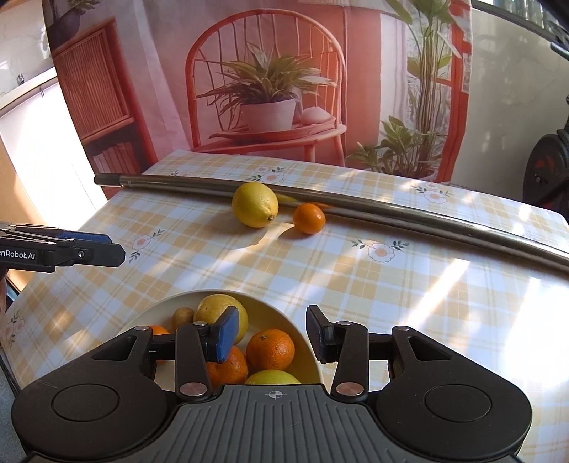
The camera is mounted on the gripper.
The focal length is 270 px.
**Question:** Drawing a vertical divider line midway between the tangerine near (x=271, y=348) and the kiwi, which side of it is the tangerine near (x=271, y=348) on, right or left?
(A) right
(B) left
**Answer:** (A) right

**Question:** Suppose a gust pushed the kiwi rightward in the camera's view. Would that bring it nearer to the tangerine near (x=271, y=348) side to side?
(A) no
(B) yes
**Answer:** (B) yes

